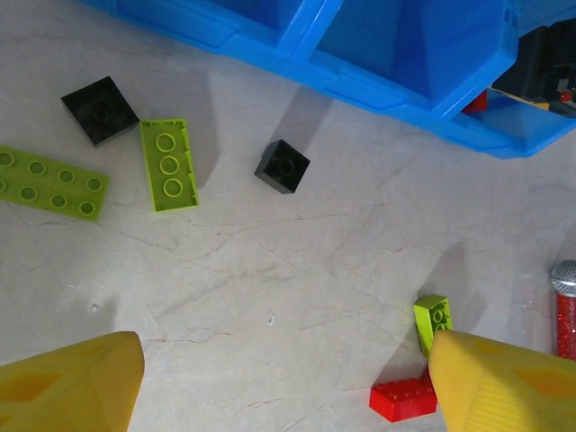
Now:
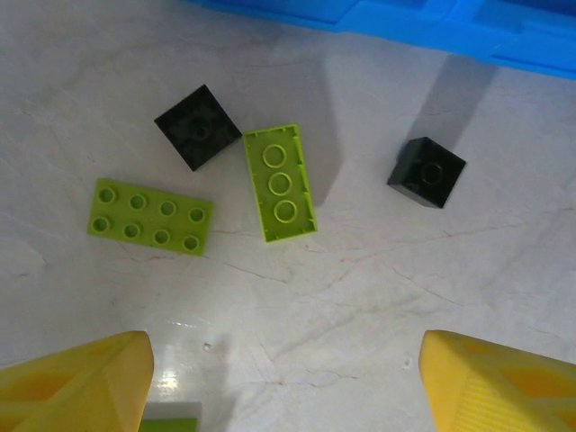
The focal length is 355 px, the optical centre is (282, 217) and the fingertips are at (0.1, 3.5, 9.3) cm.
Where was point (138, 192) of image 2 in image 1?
[37, 159]
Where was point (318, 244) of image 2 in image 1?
[199, 219]
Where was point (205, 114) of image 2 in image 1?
[107, 101]
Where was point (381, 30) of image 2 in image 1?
[251, 59]
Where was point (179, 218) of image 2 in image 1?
[77, 185]
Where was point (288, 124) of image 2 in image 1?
[178, 119]
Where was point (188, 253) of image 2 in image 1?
[83, 217]
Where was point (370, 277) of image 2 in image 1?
[241, 248]
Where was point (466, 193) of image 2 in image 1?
[312, 188]
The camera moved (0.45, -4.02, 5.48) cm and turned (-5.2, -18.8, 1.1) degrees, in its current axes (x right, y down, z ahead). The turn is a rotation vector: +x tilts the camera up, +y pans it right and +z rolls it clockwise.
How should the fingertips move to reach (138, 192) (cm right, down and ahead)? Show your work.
Same point in image 1: (37, 159)
Lens distortion: small
Corrected for the turn = (37, 159) rotated by (5.2, 18.8, -1.1) degrees = (178, 139)
Parallax in y = 139 - 192 = -53 px
Pixels from centre = 139 - 217 = -78 px
Depth = (focal length × move down - pixels from centre × move ahead) / parallax = (355 × (-4.02) - (-78) × 5.48) / (-53) = (-1427.1 - (-427.44)) / (-53) = -999.66 / (-53) = 18.9 cm
Right of the camera = (x - centre x) × depth / focal length = (138 - 282) × 18.9 / 355 = -7.7 cm
Down from the camera = (y - centre y) × depth / focal length = (192 - 217) × 18.9 / 355 = -1.3 cm
Offset = (right, down, depth) - fingertips = (-7.7, -1.3, 18.9) - (0.1, 3.5, 9.3) = (-7.8, -4.8, 9.6) cm
Between the fingers? no
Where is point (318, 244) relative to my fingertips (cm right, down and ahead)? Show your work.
Same point in image 1: (199, 219)
Lens distortion: small
Corrected for the turn = (199, 219) rotated by (5.2, 18.8, -1.1) degrees = (317, 187)
Parallax in y = 187 - 244 = -57 px
Pixels from centre = 187 - 217 = -30 px
Depth = (focal length × move down - pixels from centre × move ahead) / parallax = (355 × (-4.02) - (-30) × 5.48) / (-57) = (-1427.1 - (-164.4)) / (-57) = -1262.7 / (-57) = 22.2 cm
Right of the camera = (x - centre x) × depth / focal length = (318 - 282) × 22.2 / 355 = 2.3 cm
Down from the camera = (y - centre y) × depth / focal length = (244 - 217) × 22.2 / 355 = 1.7 cm
Offset = (right, down, depth) - fingertips = (2.3, 1.7, 22.2) - (0.1, 3.5, 9.3) = (2.2, -1.8, 12.9) cm
Between the fingers? no
